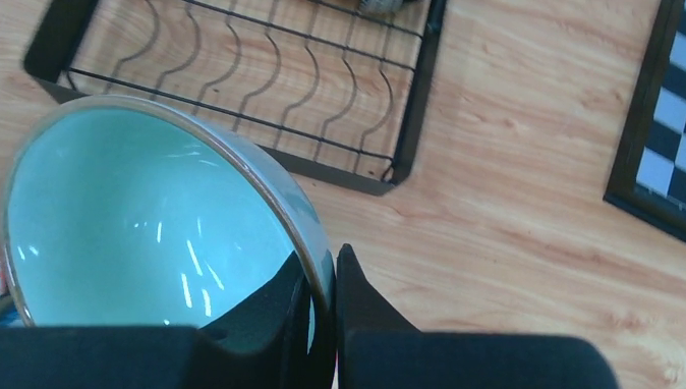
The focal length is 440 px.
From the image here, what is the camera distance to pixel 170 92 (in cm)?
38.1

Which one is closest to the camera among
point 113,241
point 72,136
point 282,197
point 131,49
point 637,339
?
point 282,197

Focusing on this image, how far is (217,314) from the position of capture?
16.3 cm

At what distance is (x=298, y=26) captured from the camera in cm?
41.5

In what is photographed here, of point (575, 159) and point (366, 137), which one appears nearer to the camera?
point (366, 137)

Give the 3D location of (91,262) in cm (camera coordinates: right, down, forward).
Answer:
(-8.9, 2.4, 15.4)

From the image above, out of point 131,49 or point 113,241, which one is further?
point 131,49

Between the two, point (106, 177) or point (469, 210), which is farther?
point (469, 210)

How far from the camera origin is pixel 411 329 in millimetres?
80

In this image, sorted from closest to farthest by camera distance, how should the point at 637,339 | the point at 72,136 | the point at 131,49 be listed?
the point at 72,136 → the point at 131,49 → the point at 637,339

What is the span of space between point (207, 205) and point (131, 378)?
12.4 cm

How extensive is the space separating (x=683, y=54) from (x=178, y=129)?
1.763 ft

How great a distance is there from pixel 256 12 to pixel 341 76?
9.9cm

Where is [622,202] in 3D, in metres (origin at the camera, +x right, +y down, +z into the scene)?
(0.286, 0.008, 0.444)

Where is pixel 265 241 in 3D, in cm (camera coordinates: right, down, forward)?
(-2.7, 1.6, 15.2)

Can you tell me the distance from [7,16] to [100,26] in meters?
0.073

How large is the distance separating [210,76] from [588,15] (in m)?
0.419

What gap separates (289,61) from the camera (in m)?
0.408

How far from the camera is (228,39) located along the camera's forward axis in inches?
15.77

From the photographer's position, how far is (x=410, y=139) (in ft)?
1.163

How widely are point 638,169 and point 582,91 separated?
10.4 centimetres

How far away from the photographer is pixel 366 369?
0.108 ft

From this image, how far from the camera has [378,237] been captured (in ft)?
1.293
